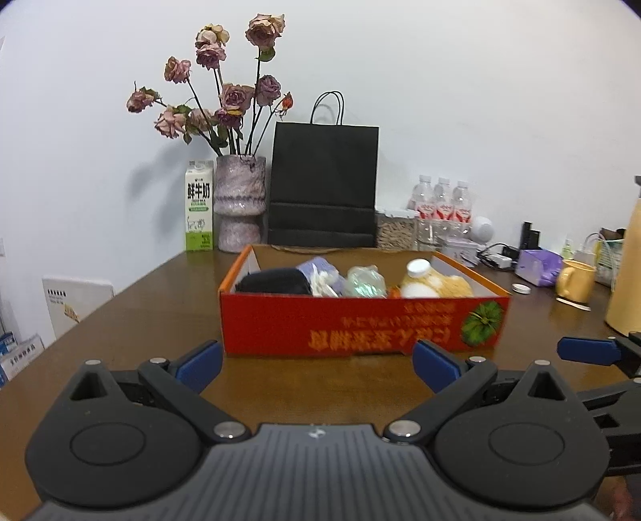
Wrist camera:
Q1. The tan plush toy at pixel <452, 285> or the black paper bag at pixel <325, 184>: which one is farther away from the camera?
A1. My answer is the black paper bag.

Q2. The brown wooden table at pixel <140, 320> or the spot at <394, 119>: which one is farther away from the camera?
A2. My answer is the spot at <394, 119>.

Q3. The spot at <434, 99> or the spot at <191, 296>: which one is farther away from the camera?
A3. My answer is the spot at <434, 99>.

